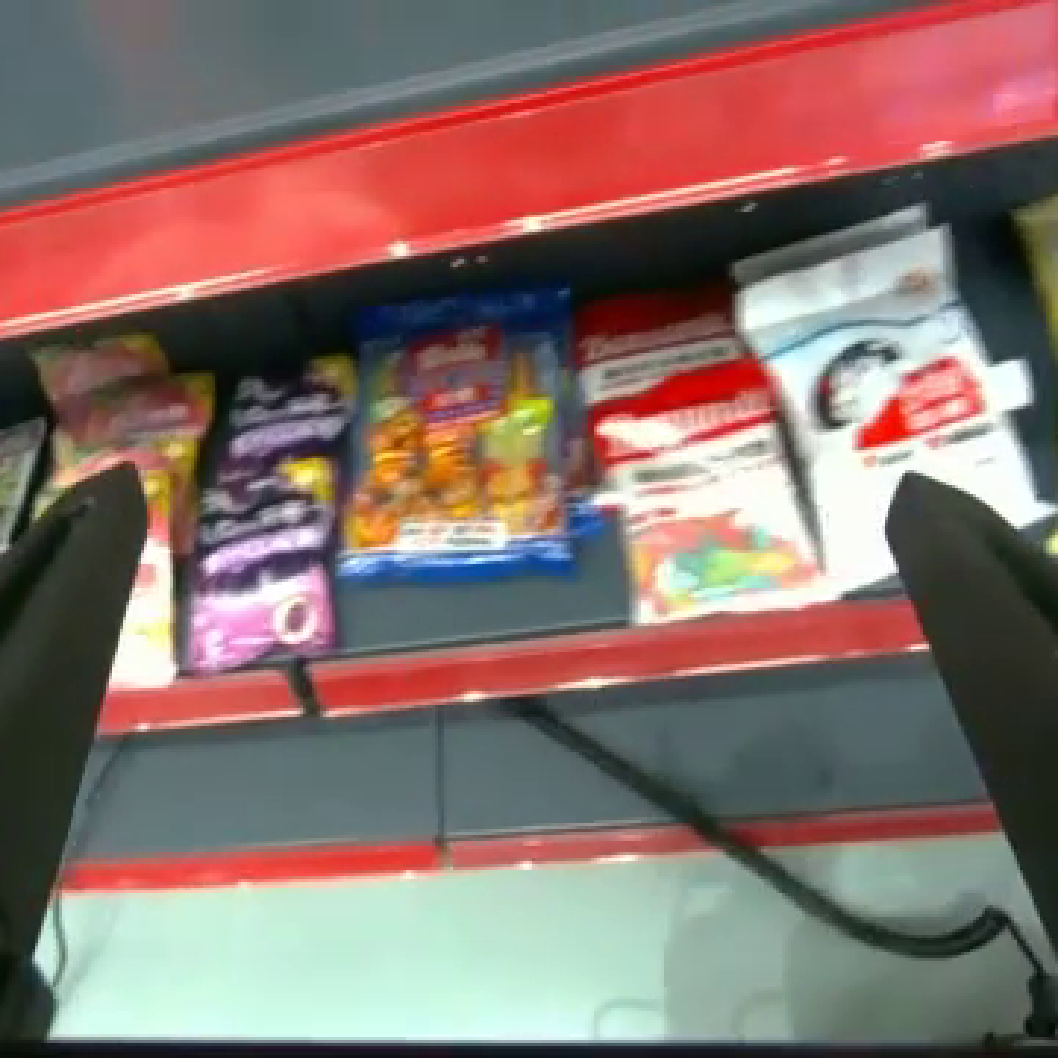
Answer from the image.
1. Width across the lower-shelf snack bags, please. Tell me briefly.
Best guess: 16.1cm.
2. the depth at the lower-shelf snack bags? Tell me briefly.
Somewhere near 69.8cm.
